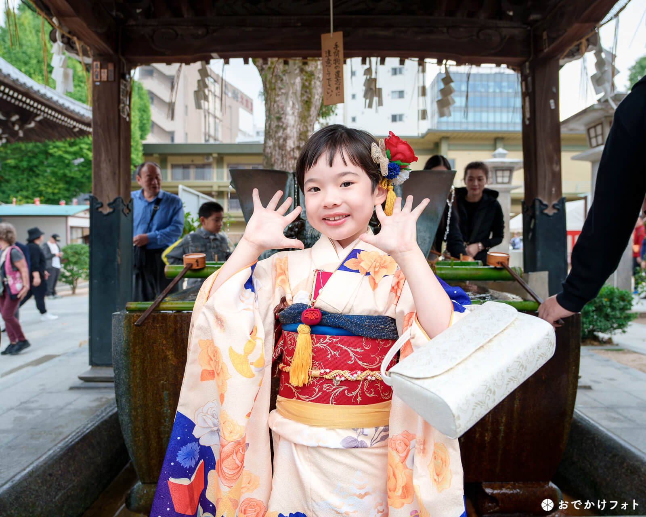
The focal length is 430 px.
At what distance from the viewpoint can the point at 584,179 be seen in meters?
22.5

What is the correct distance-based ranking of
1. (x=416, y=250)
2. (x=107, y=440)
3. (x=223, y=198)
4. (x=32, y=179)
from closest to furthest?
(x=416, y=250) → (x=107, y=440) → (x=32, y=179) → (x=223, y=198)

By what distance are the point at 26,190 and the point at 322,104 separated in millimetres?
17276

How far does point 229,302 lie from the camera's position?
4.34ft

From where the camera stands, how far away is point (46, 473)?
2.06 metres

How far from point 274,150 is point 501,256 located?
15.0 ft

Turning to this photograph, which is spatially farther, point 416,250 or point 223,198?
point 223,198

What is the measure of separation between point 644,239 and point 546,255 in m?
8.46

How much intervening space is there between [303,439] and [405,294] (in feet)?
1.82

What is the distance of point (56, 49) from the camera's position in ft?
11.8

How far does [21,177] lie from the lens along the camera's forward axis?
1866cm

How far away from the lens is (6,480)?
1915 mm

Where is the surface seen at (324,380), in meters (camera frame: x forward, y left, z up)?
(1.37, 0.00, -0.39)

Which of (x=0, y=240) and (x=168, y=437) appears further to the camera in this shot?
(x=0, y=240)

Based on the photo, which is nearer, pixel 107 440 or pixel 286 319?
pixel 286 319

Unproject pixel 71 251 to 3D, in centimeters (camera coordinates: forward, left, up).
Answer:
(1314, 774, 22)

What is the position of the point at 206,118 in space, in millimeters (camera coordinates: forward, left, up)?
(4352, 1187, 1422)

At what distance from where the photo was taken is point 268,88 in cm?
629

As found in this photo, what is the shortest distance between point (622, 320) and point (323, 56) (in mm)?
4821

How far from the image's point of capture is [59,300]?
1117 cm

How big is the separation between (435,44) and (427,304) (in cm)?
335

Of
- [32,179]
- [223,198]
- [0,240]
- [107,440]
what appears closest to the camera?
[107,440]

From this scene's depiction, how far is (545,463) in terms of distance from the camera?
2.04 m
